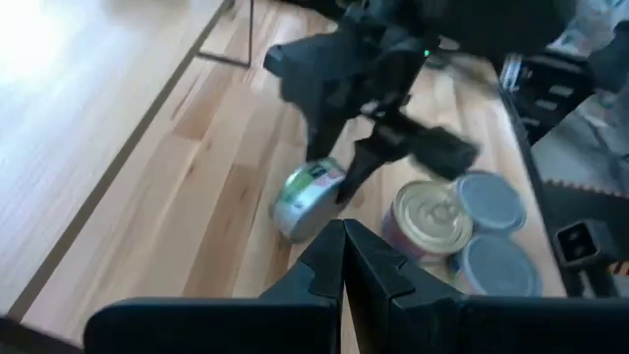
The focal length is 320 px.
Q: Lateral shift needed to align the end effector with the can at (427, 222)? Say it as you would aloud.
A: Right: ten centimetres
